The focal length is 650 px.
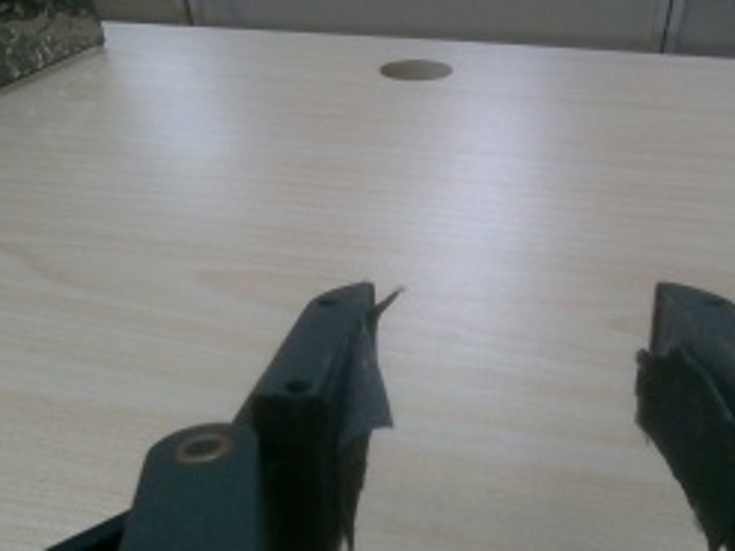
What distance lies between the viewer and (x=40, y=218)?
286 mm

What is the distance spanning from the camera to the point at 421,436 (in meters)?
0.18

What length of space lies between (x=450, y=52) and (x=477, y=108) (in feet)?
0.41

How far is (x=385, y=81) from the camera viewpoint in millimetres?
433

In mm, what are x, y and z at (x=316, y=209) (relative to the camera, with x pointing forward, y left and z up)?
(286, 21, 28)

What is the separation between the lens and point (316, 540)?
0.07 meters

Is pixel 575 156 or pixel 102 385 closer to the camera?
pixel 102 385

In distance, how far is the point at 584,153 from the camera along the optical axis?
33.2 cm

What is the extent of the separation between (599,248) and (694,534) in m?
0.13

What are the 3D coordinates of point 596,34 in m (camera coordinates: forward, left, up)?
(1.489, -0.546, 0.575)

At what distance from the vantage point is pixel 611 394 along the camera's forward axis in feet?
0.61

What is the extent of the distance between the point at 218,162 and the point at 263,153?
0.02 m

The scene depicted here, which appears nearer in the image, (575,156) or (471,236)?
(471,236)

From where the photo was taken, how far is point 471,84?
0.42 m

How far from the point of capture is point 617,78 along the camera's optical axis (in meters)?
0.43

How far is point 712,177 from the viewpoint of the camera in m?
0.31

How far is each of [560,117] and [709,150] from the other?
3.42 inches

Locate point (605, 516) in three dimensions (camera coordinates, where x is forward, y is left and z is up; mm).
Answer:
(152, -59, -59)

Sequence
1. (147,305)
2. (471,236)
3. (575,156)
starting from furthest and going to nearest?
(575,156)
(471,236)
(147,305)

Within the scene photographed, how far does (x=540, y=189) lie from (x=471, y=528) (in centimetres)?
18.7

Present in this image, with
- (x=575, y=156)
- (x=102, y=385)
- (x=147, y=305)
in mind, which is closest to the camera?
(x=102, y=385)

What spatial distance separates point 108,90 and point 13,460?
0.972 feet

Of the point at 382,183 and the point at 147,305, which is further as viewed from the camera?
the point at 382,183
